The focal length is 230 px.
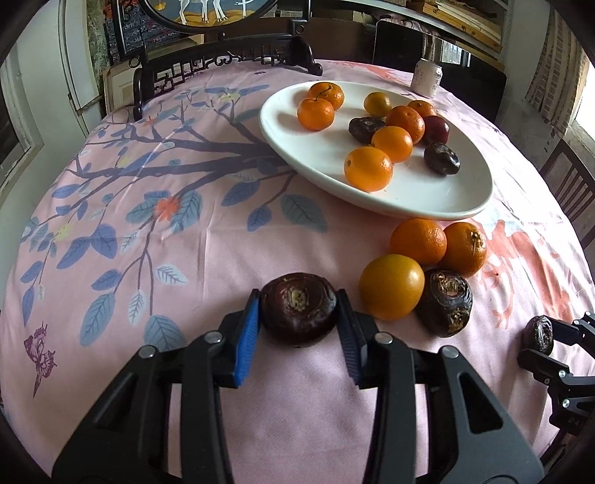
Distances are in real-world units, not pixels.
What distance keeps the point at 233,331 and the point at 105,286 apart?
12.0cm

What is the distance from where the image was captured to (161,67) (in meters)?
0.29

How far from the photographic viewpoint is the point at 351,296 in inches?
5.09

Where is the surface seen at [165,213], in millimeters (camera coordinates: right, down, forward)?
(-106, -18, 161)

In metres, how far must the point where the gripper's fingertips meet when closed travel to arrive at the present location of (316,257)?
0.03

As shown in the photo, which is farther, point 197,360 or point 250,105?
point 250,105

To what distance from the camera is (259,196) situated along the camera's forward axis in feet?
0.57

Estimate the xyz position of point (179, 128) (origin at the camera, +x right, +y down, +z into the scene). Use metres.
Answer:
(-0.155, -0.141, 0.247)

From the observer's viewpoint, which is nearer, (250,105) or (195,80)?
(250,105)

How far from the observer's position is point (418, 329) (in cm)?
11.6

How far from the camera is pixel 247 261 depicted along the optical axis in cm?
14.0

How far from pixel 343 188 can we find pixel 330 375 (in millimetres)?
108

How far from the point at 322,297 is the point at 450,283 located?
0.269ft

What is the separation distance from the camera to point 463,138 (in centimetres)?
21.4

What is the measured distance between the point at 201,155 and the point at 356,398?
23.8 cm

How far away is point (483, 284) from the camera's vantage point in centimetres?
13.4

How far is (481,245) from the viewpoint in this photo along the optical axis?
11.7 cm

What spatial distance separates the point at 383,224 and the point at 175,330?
6.16 inches

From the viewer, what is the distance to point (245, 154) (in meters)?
0.21

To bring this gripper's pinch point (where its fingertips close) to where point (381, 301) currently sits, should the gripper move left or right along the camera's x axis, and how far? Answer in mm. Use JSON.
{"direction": "right", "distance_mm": 43}

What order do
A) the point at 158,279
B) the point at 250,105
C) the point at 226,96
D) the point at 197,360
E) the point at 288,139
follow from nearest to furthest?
the point at 197,360 → the point at 158,279 → the point at 288,139 → the point at 250,105 → the point at 226,96

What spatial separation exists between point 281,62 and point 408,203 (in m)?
0.46

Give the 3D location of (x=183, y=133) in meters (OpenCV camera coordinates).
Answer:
(-0.142, -0.128, 0.239)

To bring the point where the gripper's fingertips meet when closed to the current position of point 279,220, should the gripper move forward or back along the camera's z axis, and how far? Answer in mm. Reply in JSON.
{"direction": "forward", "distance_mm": 29}

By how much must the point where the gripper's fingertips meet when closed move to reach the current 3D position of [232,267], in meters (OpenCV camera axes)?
(-0.040, -0.016, 0.007)

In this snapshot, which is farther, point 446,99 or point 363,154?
point 446,99

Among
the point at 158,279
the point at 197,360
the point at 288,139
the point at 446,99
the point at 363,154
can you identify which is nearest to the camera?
the point at 197,360
